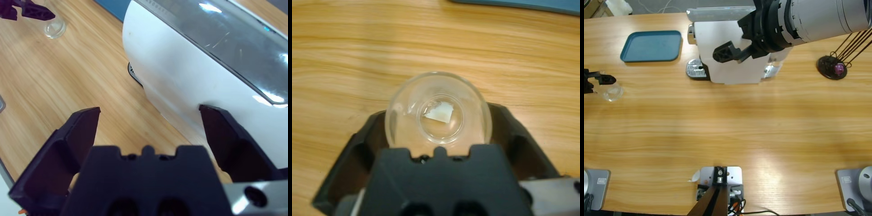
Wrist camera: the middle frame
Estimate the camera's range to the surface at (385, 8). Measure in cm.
About 17 cm from the camera.
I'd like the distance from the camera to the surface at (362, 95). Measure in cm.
Its depth is about 18 cm.
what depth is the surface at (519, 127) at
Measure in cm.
Close to 8 cm.
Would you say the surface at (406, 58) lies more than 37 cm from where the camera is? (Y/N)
N.
